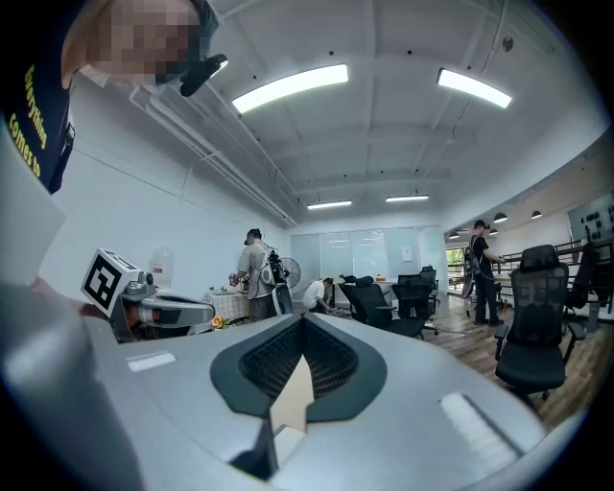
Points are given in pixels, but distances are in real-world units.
Between the point at (279, 199) and the point at (263, 227), the distance is 114 cm.
Weighing the point at (312, 113) against the point at (422, 264) for camera distance, the nearer is the point at (312, 113).
Between the point at (228, 157) and the point at (279, 199), the one that lies farther from the camera is the point at (279, 199).
The camera depth at the point at (354, 193) is 449 cm.
Ranking the point at (286, 127) and the point at (263, 227) by depth, the farther comes out as the point at (263, 227).
